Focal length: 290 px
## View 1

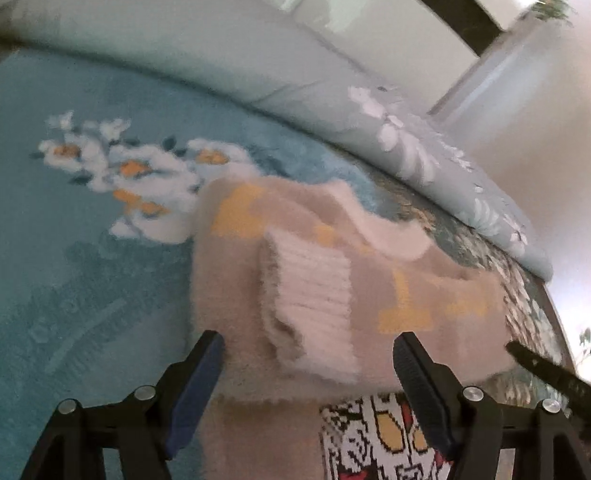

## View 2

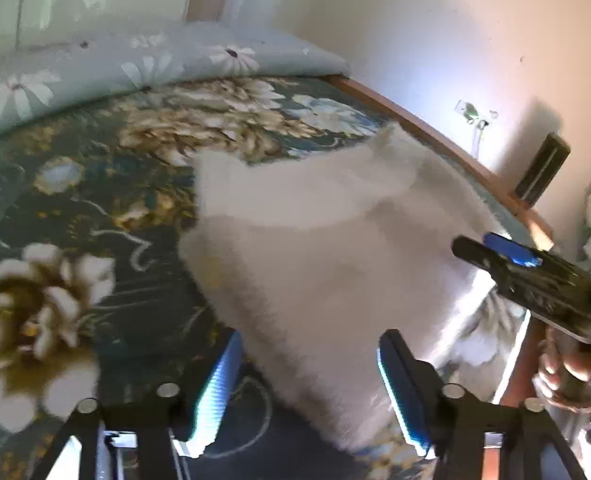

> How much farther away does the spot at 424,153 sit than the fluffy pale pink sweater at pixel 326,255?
The spot at 424,153 is 137 mm farther back.
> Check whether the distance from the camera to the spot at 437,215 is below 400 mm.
yes
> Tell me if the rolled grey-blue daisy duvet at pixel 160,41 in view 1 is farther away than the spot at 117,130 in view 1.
yes
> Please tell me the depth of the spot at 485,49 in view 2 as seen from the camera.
Depth: 1099 mm.
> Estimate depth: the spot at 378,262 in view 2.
201 mm, roughly.
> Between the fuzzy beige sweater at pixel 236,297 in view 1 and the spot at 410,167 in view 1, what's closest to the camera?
It's the fuzzy beige sweater at pixel 236,297 in view 1.
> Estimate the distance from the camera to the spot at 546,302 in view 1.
Looks like 673 mm.
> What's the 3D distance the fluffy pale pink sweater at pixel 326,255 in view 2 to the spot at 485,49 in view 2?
roughly 1744 mm
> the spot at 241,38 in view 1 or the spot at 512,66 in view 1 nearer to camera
The spot at 241,38 in view 1 is the nearer one.
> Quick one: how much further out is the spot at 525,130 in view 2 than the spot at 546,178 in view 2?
Approximately 171 mm.
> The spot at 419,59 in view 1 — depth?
It's 1309 mm away.
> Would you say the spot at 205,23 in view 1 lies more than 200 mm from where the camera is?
yes
